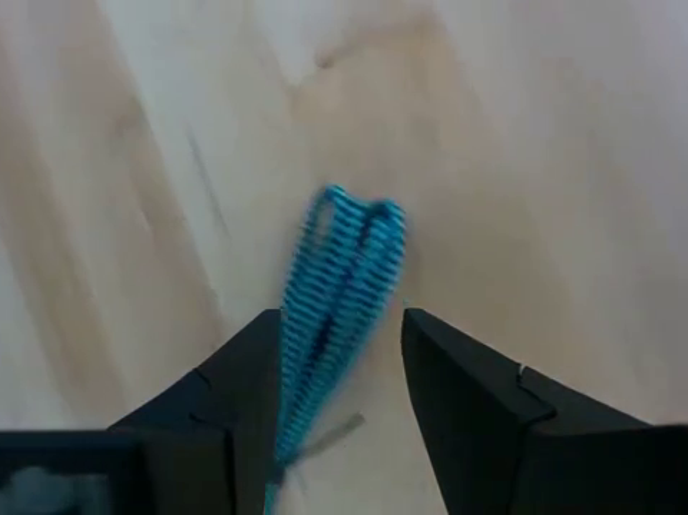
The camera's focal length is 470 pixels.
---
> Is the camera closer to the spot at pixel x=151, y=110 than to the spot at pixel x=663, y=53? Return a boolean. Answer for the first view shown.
false
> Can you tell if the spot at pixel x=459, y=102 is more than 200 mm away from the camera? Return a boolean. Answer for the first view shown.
false
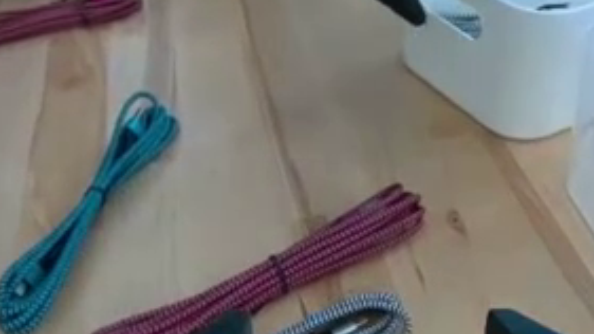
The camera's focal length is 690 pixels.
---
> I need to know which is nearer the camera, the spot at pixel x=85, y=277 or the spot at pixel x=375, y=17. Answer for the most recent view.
the spot at pixel x=85, y=277
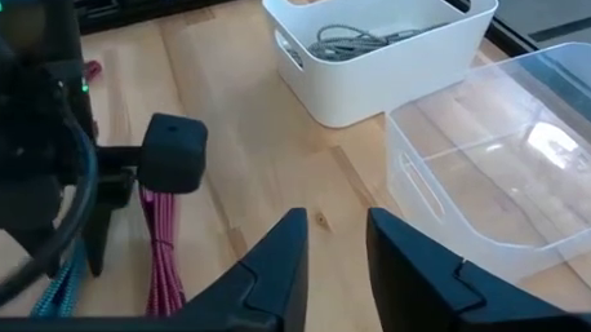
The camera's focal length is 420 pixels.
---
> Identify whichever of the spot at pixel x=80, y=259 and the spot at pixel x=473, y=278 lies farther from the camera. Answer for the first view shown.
the spot at pixel x=80, y=259
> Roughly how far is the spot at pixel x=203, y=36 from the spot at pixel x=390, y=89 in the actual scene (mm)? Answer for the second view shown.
146 mm
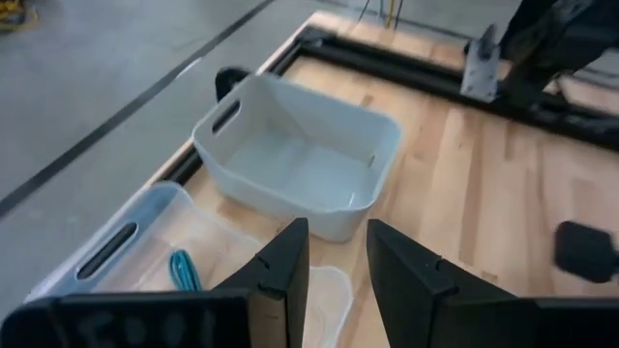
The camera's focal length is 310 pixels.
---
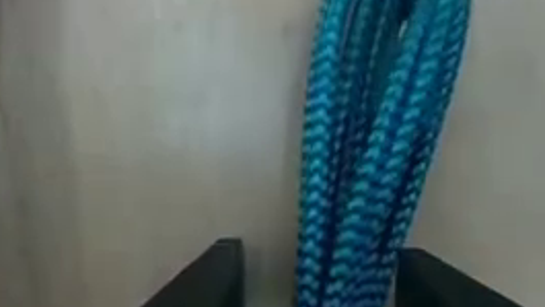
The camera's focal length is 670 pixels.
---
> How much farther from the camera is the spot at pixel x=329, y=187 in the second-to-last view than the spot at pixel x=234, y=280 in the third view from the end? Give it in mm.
310 mm
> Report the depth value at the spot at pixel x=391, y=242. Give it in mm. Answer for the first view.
117 mm
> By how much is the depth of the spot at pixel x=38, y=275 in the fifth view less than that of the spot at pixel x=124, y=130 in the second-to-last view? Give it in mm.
1467 mm
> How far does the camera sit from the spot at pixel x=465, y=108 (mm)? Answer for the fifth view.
118 mm
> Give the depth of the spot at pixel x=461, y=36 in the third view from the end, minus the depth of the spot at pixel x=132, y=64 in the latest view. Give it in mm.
260 mm
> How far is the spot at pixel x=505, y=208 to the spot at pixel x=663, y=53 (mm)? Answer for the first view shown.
46 mm
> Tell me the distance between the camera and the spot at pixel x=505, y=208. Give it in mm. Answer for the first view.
116 mm
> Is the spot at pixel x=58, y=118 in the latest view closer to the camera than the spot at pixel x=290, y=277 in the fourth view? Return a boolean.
false
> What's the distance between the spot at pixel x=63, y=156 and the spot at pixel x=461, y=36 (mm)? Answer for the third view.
326 mm
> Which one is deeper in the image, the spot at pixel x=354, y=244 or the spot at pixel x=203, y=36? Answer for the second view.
the spot at pixel x=203, y=36
